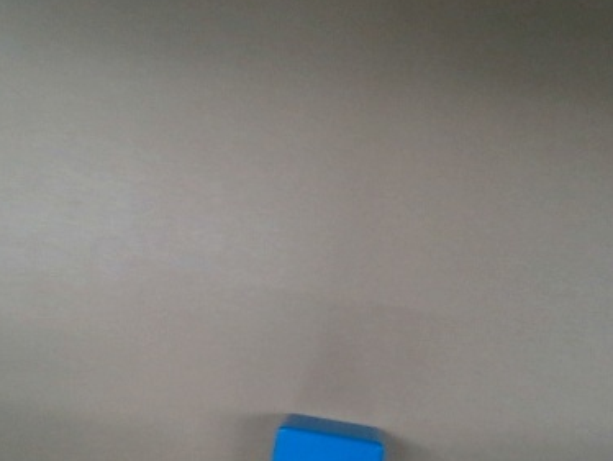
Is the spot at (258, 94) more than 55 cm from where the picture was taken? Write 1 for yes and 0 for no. 0
